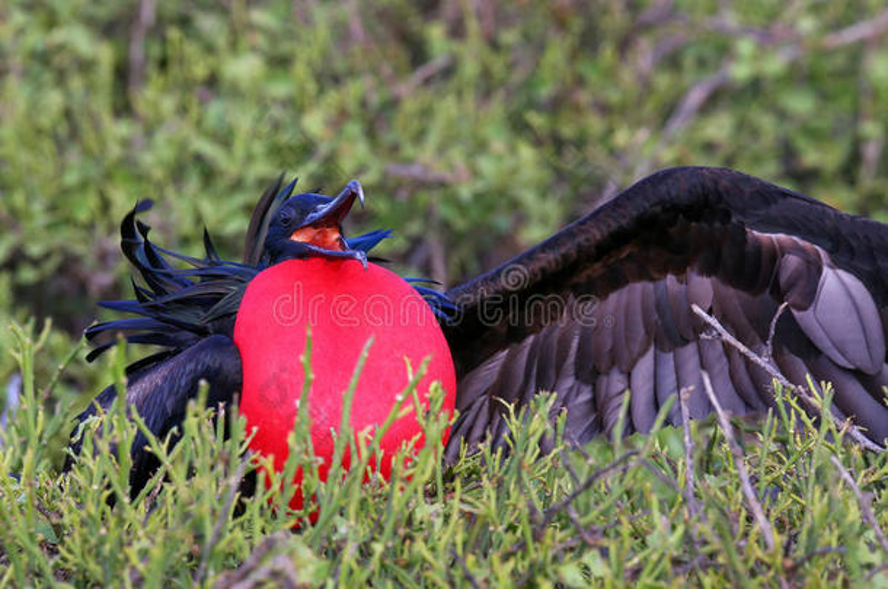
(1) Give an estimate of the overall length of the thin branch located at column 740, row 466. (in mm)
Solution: It comes to about 157 millimeters.
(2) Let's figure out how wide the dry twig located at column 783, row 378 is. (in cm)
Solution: It measures about 0.8 centimeters.
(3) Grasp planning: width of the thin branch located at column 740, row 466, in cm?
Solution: Probably around 0.8 centimeters.
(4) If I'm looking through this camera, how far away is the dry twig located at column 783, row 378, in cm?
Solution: 135.9 centimeters or so.
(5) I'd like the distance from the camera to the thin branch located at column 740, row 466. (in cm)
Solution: Depth: 120.4 centimeters.
